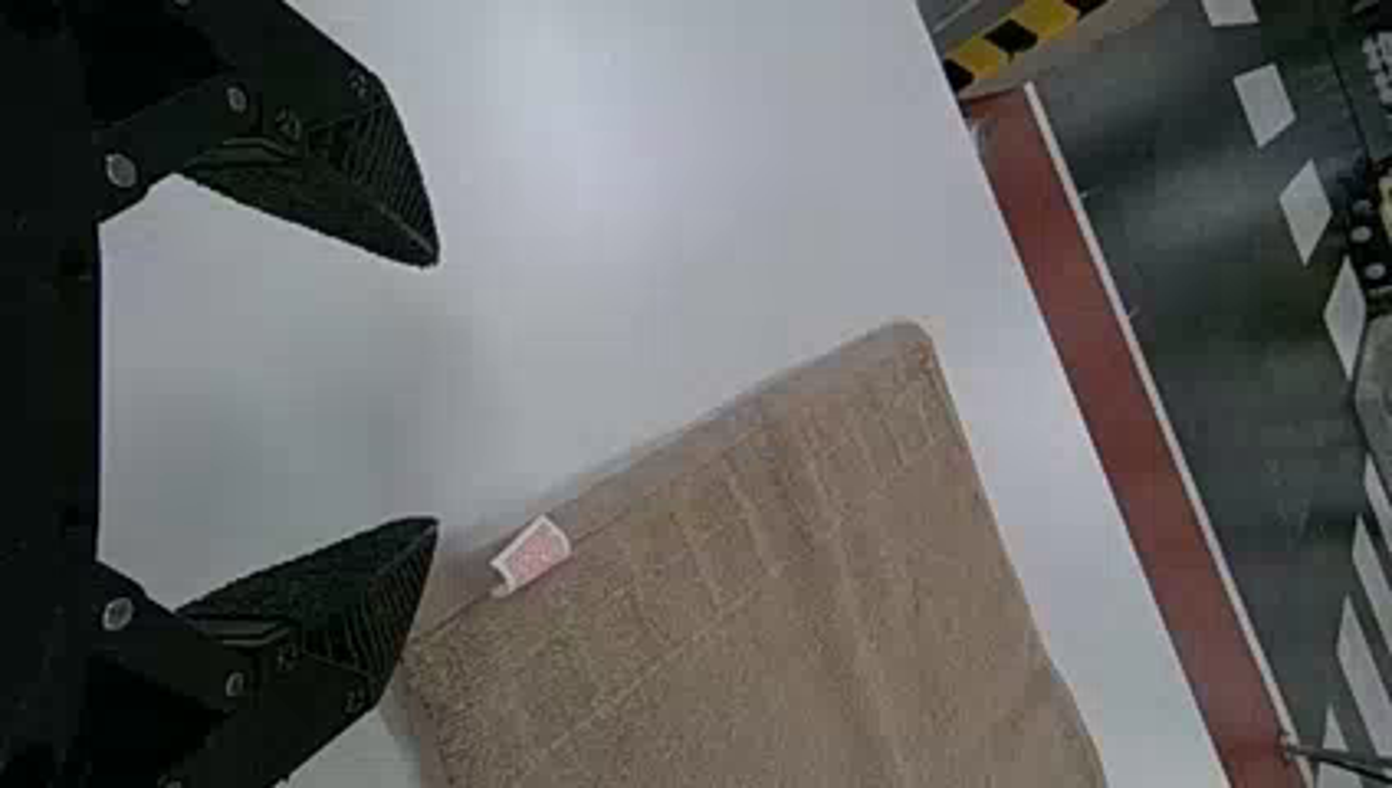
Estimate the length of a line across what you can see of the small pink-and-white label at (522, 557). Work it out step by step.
Actual size ≈ 2.5 cm
Edge pixels: (499, 573), (561, 532)
Size in the image = √((561 − 499)² + (573 − 532)²) = 74 px
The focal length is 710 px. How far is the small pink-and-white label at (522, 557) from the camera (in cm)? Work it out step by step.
Depth = focal length × actual size ÷ size in the image = 710 × 2.5 ÷ 74 = 24.0 cm
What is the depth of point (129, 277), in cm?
20.6
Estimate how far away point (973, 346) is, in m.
0.464
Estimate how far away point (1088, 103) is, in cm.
310.6
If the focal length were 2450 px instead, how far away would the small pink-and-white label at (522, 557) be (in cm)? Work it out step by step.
Depth = focal length × actual size ÷ size in the image = 2450 × 2.5 ÷ 74 = 82.8 cm
